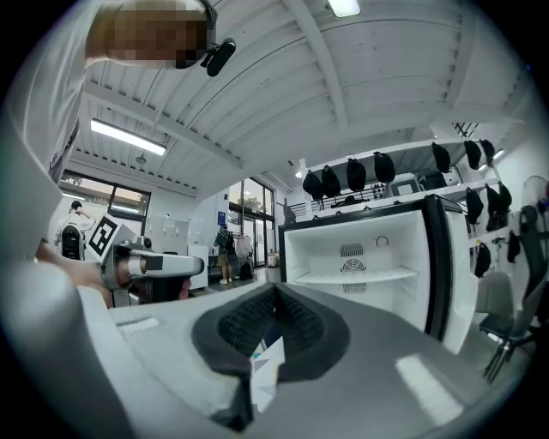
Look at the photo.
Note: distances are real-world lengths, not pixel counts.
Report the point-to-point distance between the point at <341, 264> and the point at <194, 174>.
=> About 3.33 m
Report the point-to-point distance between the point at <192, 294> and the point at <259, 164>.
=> About 3.05 m
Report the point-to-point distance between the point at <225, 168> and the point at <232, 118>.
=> About 1.22 m
